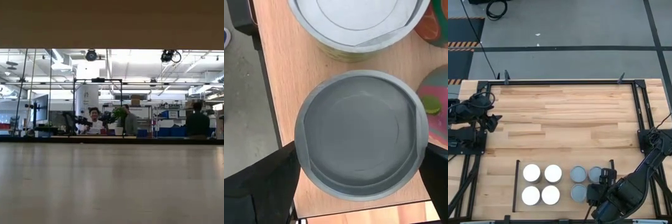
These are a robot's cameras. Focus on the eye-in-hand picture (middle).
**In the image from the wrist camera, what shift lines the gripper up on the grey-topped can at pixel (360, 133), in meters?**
0.002 meters left, 0.011 meters up

